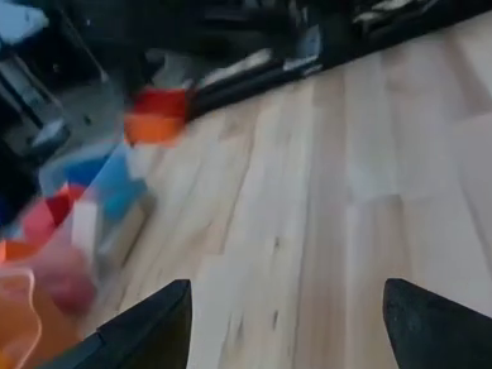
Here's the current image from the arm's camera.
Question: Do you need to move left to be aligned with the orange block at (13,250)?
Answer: yes

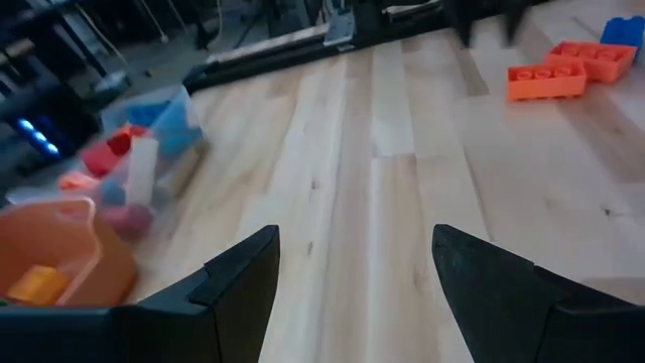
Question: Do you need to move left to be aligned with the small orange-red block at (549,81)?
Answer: no

